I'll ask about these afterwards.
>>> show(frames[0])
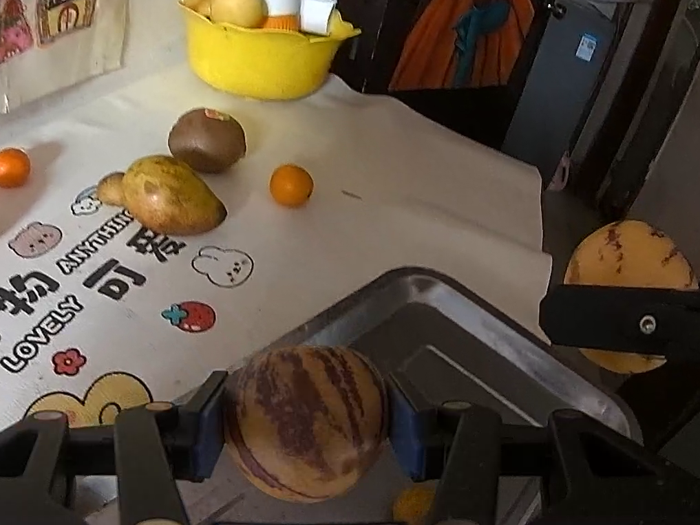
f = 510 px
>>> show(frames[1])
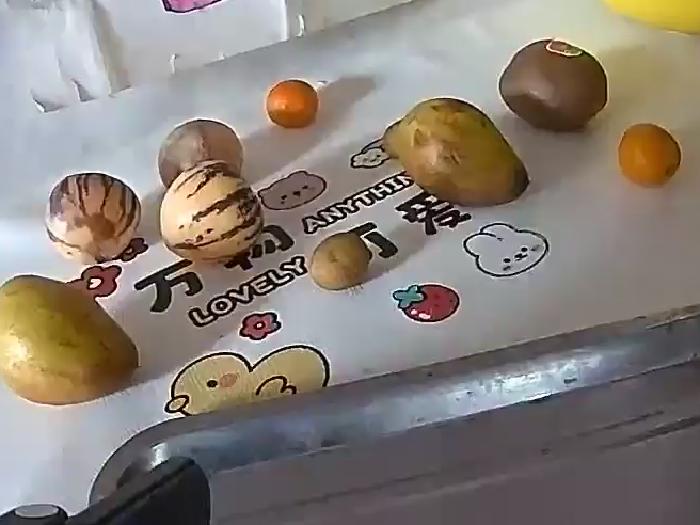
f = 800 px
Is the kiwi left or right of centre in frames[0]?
Left
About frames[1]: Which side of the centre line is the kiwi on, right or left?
Right
